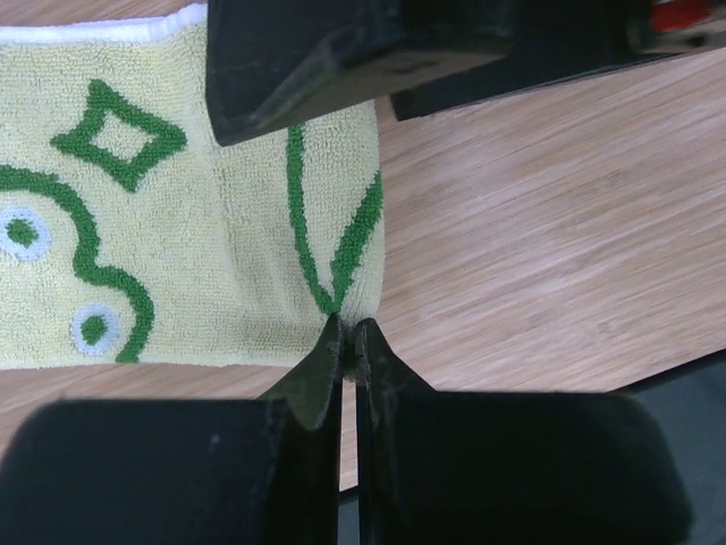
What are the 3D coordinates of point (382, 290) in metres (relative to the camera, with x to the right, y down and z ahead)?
(0.008, 0.006, 0.187)

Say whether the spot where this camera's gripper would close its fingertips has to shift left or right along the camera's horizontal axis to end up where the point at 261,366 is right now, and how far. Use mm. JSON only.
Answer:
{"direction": "left", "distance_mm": 42}

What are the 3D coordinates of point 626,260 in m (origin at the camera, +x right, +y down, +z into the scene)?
(0.110, -0.006, 0.185)

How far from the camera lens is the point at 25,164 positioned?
0.16 meters

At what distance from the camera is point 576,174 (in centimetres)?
17.6

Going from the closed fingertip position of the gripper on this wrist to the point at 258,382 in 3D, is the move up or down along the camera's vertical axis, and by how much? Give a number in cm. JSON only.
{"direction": "down", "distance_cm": 2.9}

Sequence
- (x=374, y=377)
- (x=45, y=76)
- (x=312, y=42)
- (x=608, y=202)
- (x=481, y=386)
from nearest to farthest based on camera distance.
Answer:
1. (x=312, y=42)
2. (x=374, y=377)
3. (x=45, y=76)
4. (x=608, y=202)
5. (x=481, y=386)

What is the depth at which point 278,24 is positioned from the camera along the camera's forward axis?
75 mm

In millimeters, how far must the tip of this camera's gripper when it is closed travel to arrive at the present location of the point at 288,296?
32

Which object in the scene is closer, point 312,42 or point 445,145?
point 312,42

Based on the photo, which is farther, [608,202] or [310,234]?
[608,202]

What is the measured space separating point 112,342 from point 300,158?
10.8 cm

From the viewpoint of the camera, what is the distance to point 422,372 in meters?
0.20

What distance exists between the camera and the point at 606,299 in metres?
0.19

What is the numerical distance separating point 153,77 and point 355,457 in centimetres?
17.6

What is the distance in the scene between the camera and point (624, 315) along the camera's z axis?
7.55 inches

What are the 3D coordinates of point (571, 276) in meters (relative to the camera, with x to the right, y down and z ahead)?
(0.087, 0.001, 0.187)

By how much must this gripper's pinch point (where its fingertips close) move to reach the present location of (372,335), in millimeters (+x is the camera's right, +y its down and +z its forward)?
(6, -1, -22)

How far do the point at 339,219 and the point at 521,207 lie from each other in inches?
3.13

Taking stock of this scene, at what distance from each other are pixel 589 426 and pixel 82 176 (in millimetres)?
181

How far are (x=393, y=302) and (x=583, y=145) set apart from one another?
9.8cm

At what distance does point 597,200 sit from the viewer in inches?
7.04

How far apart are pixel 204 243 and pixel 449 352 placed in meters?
0.11

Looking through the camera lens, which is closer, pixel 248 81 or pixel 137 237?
pixel 248 81

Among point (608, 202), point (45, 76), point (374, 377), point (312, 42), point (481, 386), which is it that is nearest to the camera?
point (312, 42)

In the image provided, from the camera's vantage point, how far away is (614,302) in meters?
0.19

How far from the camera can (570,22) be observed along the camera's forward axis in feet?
0.34
